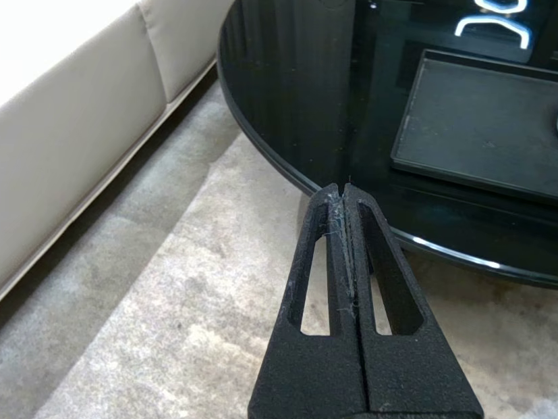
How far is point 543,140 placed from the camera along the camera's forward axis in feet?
1.68

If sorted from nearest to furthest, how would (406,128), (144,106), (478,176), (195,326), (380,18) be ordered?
1. (478,176)
2. (406,128)
3. (380,18)
4. (195,326)
5. (144,106)

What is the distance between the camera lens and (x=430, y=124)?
541 mm

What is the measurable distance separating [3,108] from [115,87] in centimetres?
25.4

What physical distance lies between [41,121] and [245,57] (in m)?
0.37

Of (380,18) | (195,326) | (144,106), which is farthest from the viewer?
(144,106)

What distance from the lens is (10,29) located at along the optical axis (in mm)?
814

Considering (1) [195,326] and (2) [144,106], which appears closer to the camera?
(1) [195,326]

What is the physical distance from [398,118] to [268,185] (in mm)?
565

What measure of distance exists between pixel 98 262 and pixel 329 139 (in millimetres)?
648

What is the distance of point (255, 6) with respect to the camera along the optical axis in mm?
776

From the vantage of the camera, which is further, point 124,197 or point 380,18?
point 124,197

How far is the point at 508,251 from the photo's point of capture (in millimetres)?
413

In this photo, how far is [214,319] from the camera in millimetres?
853

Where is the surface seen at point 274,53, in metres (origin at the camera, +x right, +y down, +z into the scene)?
(-0.006, -0.234, 0.673)

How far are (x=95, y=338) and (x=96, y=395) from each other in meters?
0.11

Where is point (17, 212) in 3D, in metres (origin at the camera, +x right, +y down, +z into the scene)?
(-0.443, 0.006, 0.768)

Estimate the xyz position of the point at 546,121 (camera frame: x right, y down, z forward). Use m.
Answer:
(0.337, -0.110, 0.534)

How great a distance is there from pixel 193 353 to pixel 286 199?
41.8cm

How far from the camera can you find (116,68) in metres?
0.90

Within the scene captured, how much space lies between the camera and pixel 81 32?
0.82 metres

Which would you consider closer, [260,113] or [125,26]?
[260,113]

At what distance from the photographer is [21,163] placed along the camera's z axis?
747mm
